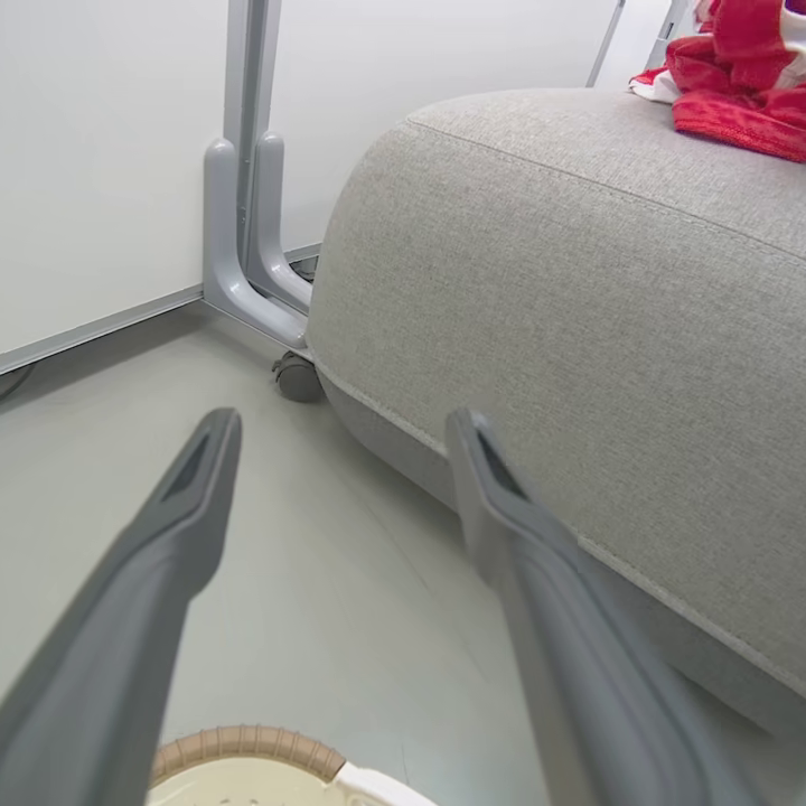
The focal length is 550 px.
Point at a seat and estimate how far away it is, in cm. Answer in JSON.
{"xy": [710, 335], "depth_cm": 28.4}
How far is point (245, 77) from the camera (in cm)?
57.3
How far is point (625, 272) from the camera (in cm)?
30.4
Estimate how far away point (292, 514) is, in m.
0.505
